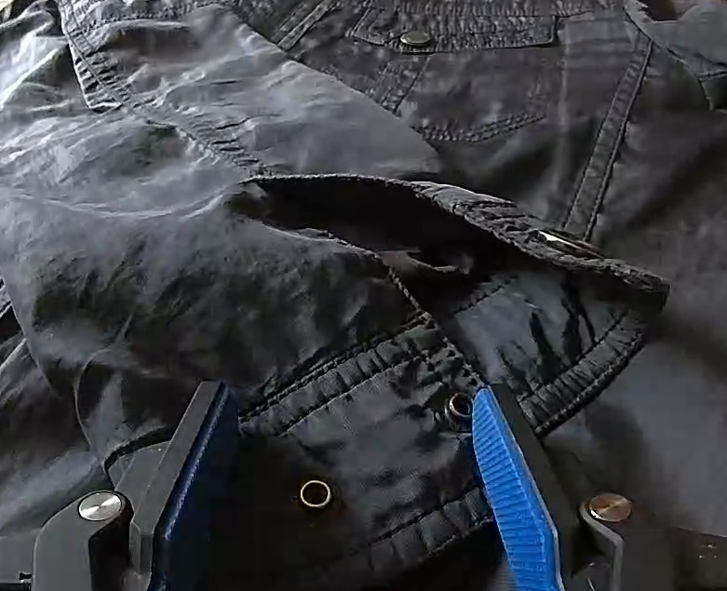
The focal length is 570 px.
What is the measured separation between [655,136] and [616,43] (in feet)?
0.239

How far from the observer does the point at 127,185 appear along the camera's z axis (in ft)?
0.529

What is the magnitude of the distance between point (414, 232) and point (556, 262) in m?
0.040

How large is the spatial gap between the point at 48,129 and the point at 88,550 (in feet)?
0.620

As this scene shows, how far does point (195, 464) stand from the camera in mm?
87

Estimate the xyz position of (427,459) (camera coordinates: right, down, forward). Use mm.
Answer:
(13, 33, 114)

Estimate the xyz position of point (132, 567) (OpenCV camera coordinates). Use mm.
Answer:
(-30, 37, 67)

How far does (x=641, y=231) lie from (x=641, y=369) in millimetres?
50

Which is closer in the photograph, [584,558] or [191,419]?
[584,558]

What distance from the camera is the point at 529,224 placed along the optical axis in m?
0.146

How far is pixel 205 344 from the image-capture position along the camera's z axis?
0.125 metres

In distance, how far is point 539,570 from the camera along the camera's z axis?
71 mm

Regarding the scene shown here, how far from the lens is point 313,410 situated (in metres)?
0.121

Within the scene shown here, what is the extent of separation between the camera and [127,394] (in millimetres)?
117

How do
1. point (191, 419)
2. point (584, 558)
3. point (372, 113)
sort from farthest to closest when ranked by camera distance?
point (372, 113)
point (191, 419)
point (584, 558)

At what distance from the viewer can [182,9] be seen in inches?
10.64

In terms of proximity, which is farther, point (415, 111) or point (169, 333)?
point (415, 111)

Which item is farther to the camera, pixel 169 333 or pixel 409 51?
pixel 409 51

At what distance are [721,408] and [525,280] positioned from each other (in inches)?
2.38

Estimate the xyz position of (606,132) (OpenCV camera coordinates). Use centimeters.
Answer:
(8.8, -5.7, 19.0)

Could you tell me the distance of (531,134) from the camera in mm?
196

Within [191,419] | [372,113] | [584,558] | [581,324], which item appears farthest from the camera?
[372,113]

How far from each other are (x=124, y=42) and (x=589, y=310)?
241 mm
